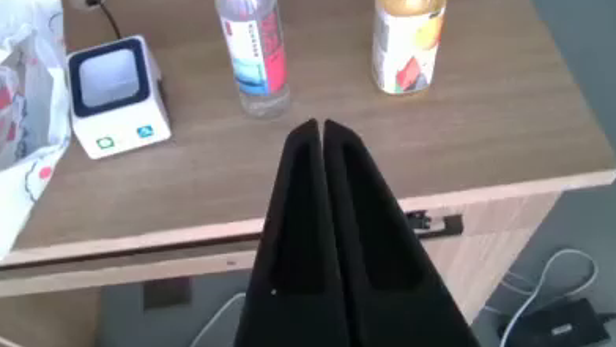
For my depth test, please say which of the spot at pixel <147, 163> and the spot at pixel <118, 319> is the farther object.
The spot at pixel <118, 319>

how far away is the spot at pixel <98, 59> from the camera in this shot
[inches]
About 20.7 inches

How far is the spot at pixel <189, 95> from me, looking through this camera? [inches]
About 22.9 inches

